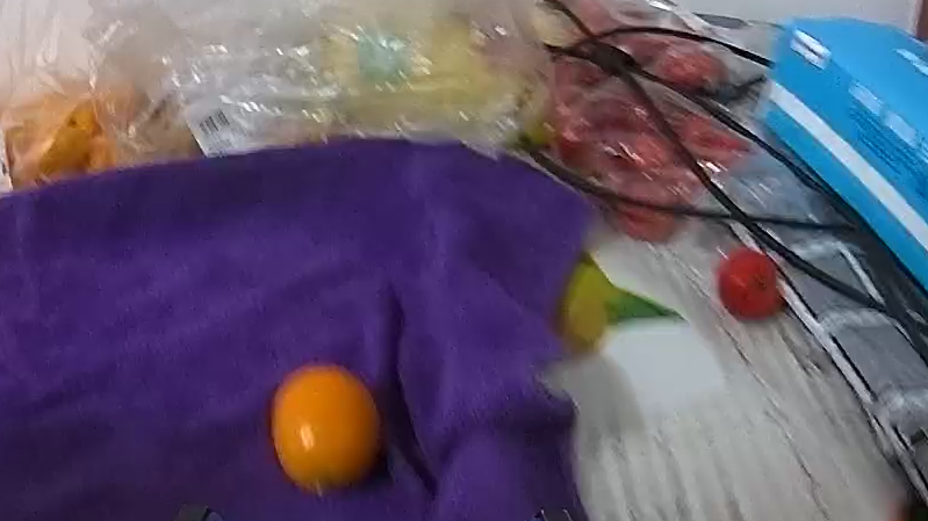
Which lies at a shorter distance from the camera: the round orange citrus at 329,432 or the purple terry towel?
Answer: The round orange citrus.
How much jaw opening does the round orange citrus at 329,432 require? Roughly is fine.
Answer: Around 3 centimeters.
